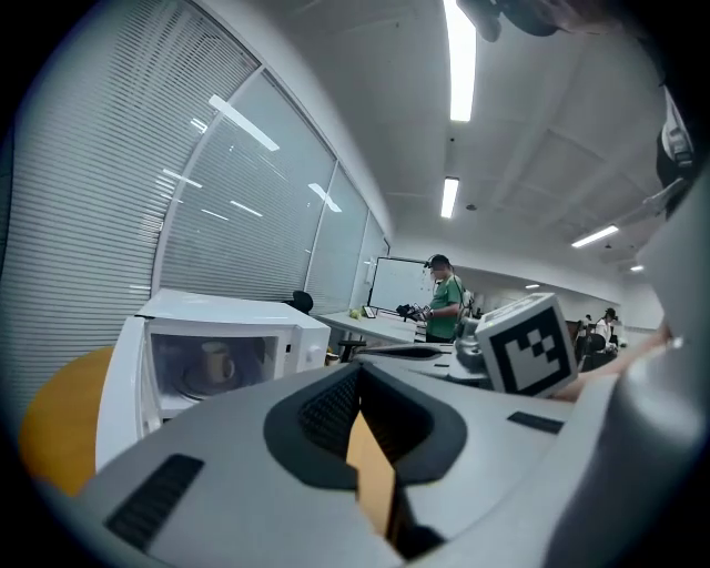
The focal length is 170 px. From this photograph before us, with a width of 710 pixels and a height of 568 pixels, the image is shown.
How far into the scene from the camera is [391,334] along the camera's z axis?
5.032 ft

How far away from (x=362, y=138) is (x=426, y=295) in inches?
100.39

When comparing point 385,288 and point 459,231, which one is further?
point 459,231

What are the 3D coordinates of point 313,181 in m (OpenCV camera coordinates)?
(-0.377, -0.886, 1.290)

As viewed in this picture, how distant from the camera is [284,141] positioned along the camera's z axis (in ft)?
2.99

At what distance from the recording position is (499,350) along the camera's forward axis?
87 millimetres

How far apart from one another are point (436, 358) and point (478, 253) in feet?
15.52

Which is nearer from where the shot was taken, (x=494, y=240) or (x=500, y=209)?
(x=500, y=209)

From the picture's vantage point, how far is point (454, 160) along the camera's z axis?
7.639 feet

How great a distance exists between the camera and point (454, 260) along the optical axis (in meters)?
3.92

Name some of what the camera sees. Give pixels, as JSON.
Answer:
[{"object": "pale cup", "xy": [217, 361]}, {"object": "microwave", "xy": [222, 338]}]

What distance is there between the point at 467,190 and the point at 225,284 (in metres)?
4.29

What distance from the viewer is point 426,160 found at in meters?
2.46

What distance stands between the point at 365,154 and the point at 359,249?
1408 mm

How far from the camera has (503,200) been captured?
110.41 inches

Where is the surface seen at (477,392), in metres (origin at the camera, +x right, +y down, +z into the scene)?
(0.057, 0.052, 0.061)

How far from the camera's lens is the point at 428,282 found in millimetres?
2601

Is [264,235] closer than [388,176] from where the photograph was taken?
Yes
